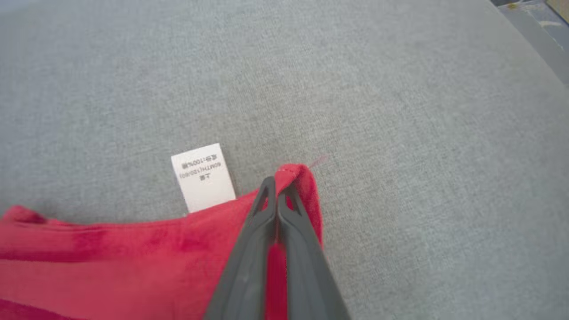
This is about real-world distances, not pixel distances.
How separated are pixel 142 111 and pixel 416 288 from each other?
20.8cm

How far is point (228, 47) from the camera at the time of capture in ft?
0.548

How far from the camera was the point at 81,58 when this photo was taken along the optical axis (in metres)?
0.170

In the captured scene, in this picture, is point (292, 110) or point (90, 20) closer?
point (292, 110)

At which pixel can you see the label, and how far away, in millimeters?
[203, 176], 135 millimeters

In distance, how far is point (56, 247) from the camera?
0.118m

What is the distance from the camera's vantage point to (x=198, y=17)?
18.1 centimetres

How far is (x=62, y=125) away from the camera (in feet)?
0.486

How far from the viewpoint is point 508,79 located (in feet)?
0.532

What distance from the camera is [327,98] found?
15.2 centimetres

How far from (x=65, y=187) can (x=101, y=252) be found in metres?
0.052

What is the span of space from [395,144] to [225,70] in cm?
13.1

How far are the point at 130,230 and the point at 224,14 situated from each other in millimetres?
183

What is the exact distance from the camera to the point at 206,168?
0.447 feet

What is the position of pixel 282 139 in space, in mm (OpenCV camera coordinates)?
(-2, -25, 142)

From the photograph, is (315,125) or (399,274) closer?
(399,274)

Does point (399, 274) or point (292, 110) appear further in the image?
point (292, 110)

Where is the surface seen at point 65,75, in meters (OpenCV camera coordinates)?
(-0.176, -0.081, 0.164)
